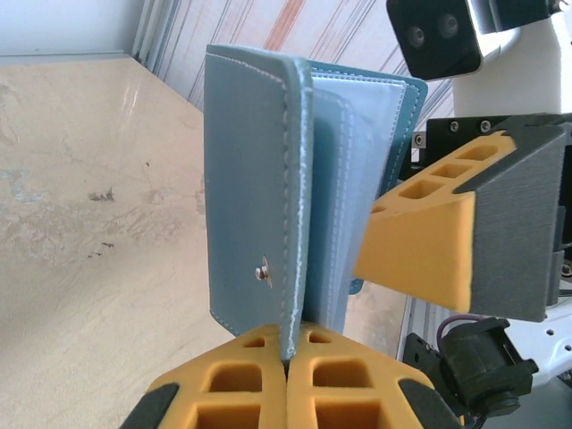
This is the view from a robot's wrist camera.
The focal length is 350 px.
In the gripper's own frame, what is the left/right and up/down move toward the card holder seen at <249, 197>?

Left 0.4 inches, up 1.4 inches.

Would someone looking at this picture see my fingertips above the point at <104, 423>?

Yes.

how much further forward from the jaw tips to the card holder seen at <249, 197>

0.6 inches.

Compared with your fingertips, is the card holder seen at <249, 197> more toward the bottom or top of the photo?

Top.

